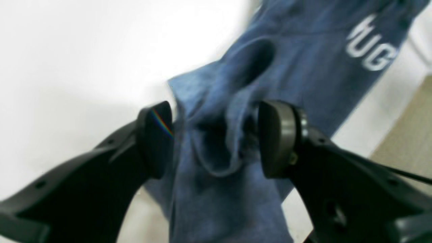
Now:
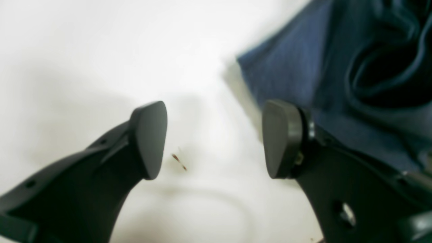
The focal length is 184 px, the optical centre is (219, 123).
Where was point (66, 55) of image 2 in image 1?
[15, 172]
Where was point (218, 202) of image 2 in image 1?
out of view
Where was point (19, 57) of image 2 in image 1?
out of view
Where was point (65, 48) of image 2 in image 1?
[14, 167]
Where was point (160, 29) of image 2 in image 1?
[81, 144]
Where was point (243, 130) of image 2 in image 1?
[160, 214]
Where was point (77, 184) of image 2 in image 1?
on the gripper
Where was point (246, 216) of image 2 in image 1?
out of view
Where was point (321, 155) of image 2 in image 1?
on the gripper
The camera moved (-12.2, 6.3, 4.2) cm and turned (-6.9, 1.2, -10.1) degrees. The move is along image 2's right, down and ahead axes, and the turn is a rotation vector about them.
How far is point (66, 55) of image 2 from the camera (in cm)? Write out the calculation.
Same point in image 1: (15, 172)
Lens distortion: too large to triangulate
Depth ≈ 20.4 cm
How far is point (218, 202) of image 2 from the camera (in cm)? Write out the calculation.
Same point in image 1: out of view, so can't triangulate
Depth ≈ 21.5 cm
